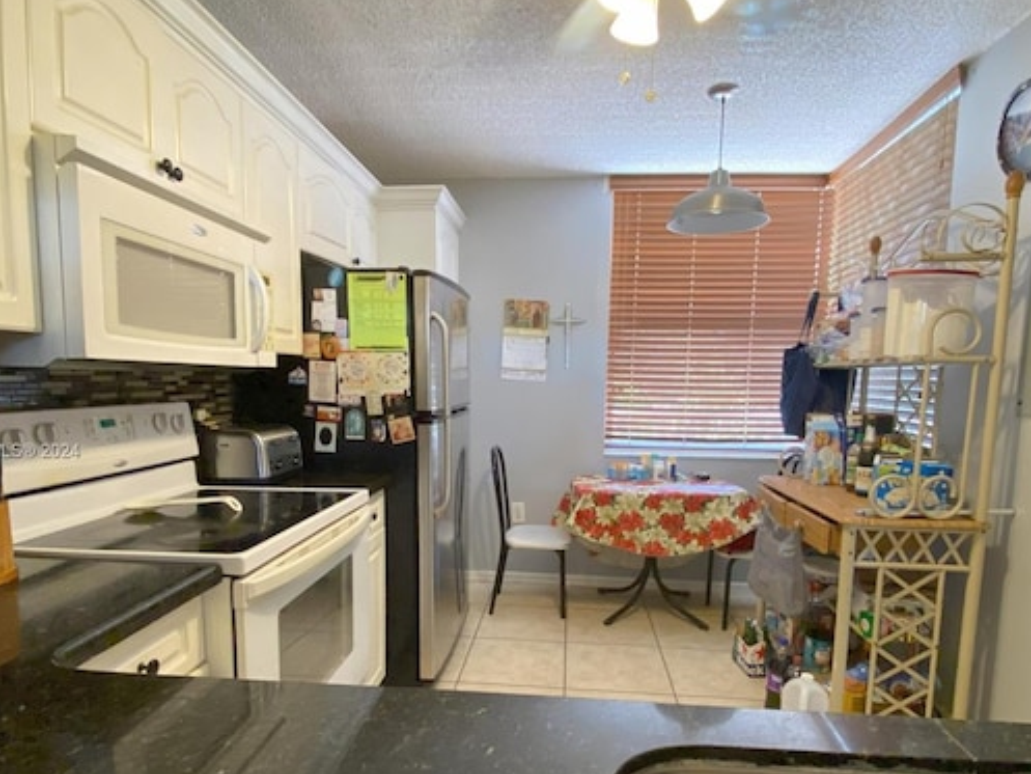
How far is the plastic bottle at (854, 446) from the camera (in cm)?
248.0
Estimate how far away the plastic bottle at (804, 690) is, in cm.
129.6
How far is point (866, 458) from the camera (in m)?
2.324
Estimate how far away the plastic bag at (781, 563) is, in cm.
230.1
